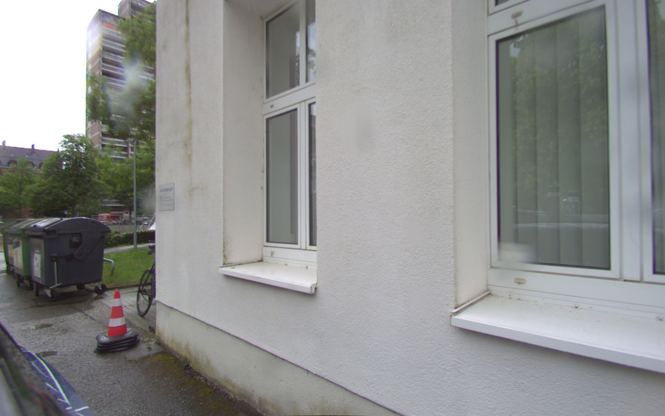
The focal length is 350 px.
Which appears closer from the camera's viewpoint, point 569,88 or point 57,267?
point 569,88

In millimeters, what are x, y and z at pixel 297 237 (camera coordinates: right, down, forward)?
(-307, 305, 3568)

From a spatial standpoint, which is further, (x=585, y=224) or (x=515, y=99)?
(x=585, y=224)

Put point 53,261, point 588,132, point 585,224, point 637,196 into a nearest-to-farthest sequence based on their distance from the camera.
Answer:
point 637,196 → point 585,224 → point 588,132 → point 53,261

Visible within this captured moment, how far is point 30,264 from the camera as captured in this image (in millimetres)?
6335

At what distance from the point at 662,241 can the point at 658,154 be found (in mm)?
392

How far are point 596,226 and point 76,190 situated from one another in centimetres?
5518

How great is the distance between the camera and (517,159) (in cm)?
164

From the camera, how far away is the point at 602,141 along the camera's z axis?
185 centimetres

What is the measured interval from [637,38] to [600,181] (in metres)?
0.68

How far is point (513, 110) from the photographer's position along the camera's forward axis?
1611 millimetres

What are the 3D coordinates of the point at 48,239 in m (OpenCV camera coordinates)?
(-4.79, 0.55, 5.93)

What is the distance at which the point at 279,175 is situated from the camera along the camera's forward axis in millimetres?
3188

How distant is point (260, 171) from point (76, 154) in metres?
53.4

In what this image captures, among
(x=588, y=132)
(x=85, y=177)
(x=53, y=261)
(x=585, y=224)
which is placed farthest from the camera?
(x=85, y=177)

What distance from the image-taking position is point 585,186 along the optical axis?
5.85ft

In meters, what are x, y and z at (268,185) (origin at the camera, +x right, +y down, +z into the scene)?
(-0.54, -0.19, 3.14)

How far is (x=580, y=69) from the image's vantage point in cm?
179

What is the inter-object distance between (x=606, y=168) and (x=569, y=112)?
34 cm

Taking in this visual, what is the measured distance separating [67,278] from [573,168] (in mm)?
7434

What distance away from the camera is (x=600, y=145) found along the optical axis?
1811mm

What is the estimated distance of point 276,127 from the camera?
3.30m
